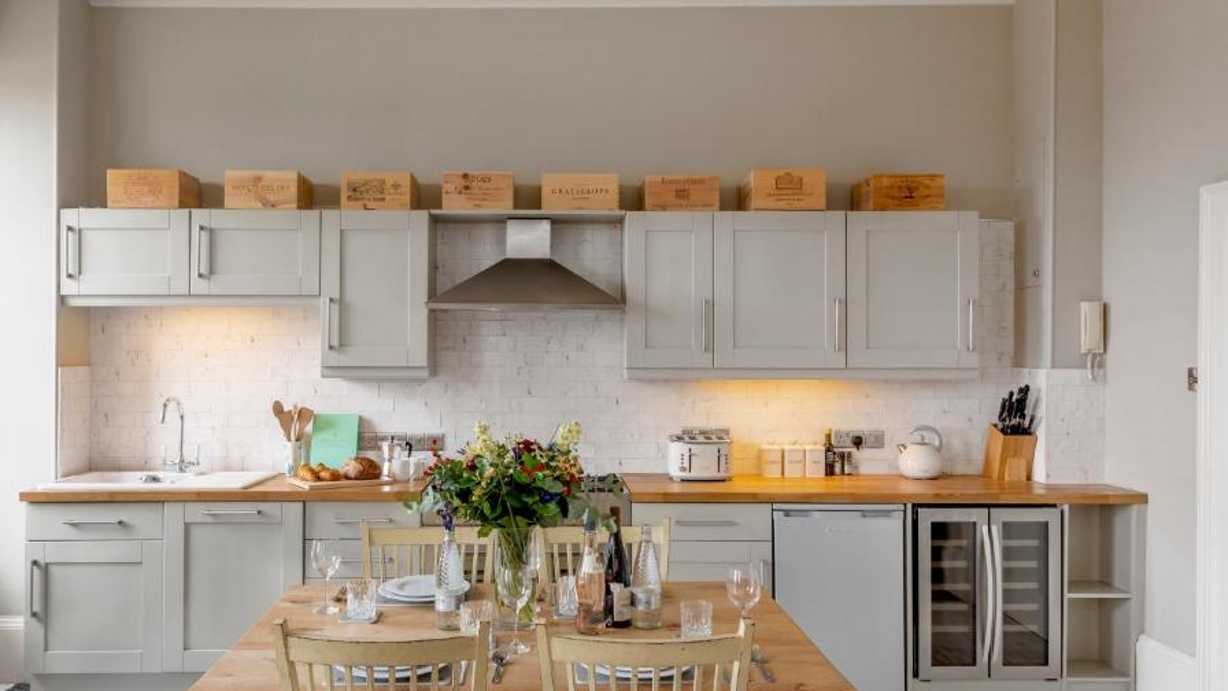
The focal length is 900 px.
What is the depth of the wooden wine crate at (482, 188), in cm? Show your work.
Opposite edges: (441, 190), (514, 190)
True size: about 35.4 cm
Apparent size = 514 - 441 = 73 px
Depth = focal length * true size / apparent size = 900 * 35.4 / 73 = 436.4 cm
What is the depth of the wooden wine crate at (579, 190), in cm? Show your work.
Opposite edges: (540, 192), (619, 192)
True size: about 38.5 cm
Apparent size = 619 - 540 = 79 px
Depth = focal length * true size / apparent size = 900 * 38.5 / 79 = 438.6 cm
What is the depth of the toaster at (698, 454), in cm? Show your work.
Opposite edges: (666, 454), (731, 454)
True size: about 31.4 cm
Apparent size = 731 - 666 = 65 px
Depth = focal length * true size / apparent size = 900 * 31.4 / 65 = 434.8 cm
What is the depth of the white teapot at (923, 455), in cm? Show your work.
Opposite edges: (920, 425), (920, 479)
True size: about 26.7 cm
Apparent size = 479 - 425 = 54 px
Depth = focal length * true size / apparent size = 900 * 26.7 / 54 = 445.0 cm
